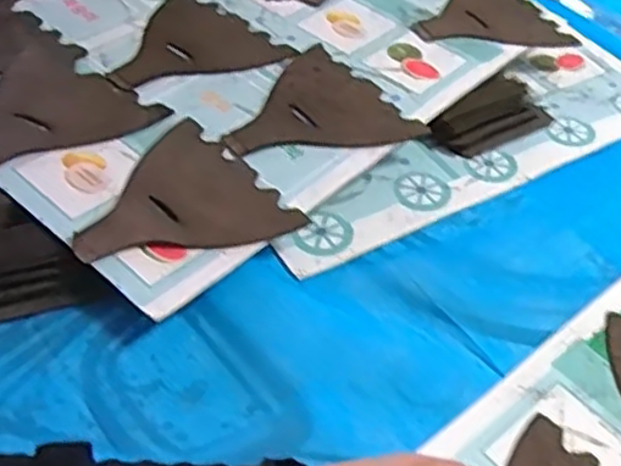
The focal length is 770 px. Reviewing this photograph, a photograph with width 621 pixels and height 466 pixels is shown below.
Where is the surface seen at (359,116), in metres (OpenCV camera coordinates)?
(0.035, -0.084, 0.557)

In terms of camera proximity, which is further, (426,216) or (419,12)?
(419,12)

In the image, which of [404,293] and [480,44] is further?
[480,44]

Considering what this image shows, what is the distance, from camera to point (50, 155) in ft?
1.657

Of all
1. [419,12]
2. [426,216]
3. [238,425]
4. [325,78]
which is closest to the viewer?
[238,425]

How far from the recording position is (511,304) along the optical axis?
0.476 meters

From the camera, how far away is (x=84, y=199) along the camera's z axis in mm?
481

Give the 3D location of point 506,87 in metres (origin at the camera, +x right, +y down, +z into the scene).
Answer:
(0.156, -0.116, 0.608)

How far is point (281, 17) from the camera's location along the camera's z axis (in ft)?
2.091

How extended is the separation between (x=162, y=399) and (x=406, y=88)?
11.78 inches

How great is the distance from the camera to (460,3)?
26.58 inches

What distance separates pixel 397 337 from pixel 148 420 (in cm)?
14.9

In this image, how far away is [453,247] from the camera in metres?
0.507

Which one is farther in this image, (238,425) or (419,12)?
(419,12)

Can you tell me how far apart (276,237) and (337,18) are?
9.59 inches

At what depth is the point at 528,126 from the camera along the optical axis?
59.5cm

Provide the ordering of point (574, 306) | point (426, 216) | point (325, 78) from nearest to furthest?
point (574, 306) → point (426, 216) → point (325, 78)

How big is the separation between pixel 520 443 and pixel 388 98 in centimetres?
27.2

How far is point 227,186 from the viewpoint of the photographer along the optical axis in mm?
507

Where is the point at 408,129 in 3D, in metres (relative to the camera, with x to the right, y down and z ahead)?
(0.070, -0.074, 0.554)

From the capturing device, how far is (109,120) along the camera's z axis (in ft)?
1.744

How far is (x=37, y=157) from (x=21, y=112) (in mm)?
44

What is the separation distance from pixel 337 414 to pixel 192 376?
0.084 meters
